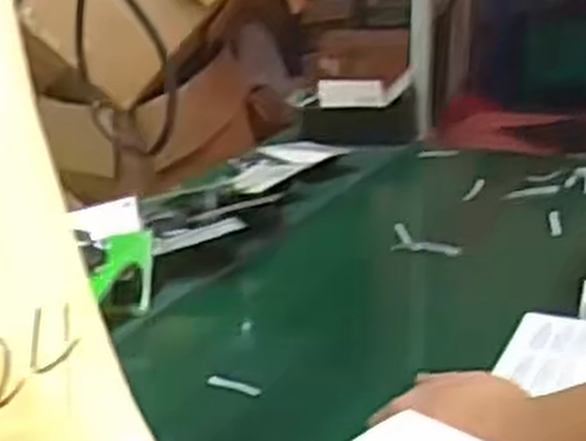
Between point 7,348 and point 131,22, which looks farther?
point 131,22

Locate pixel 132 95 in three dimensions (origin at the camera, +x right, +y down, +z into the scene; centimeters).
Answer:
(-42.0, -32.6, 250.8)

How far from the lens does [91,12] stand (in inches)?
93.47

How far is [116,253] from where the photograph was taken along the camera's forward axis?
1.398 metres

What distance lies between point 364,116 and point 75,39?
29.11 inches

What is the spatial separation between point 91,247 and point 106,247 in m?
0.026

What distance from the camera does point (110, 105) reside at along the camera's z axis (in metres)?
2.499

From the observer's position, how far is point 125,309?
1.394 metres

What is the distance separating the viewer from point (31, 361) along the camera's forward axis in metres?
0.261

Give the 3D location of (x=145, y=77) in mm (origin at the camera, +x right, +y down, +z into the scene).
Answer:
(-385, -373, 2509)

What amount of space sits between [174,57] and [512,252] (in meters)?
1.082

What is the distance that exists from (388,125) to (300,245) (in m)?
0.699

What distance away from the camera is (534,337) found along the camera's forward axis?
72.7cm

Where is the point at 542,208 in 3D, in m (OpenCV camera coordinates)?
(0.457, -0.021, 1.816)

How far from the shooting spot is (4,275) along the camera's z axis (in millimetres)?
256

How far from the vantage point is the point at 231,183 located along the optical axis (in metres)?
1.880

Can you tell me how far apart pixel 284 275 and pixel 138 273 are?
0.326 metres

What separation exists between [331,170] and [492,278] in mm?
425

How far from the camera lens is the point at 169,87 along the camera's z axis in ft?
8.475
